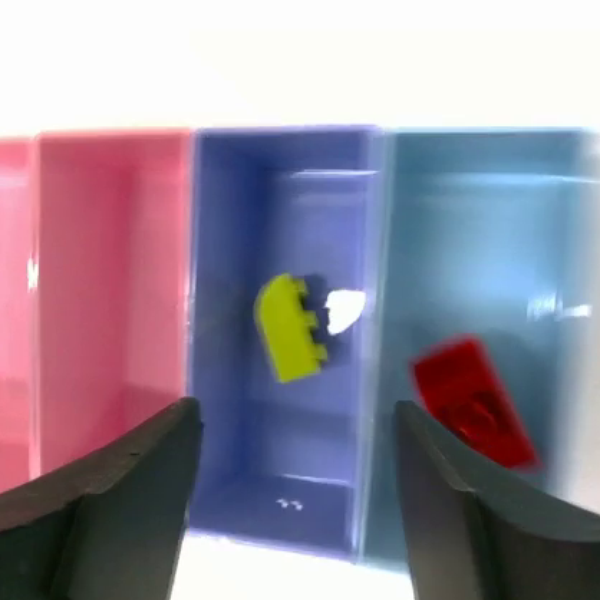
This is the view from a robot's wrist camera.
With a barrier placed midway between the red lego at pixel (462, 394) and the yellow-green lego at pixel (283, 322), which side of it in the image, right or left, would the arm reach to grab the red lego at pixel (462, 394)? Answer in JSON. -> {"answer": "right"}
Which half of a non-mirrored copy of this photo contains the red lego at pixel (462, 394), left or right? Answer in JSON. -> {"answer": "right"}
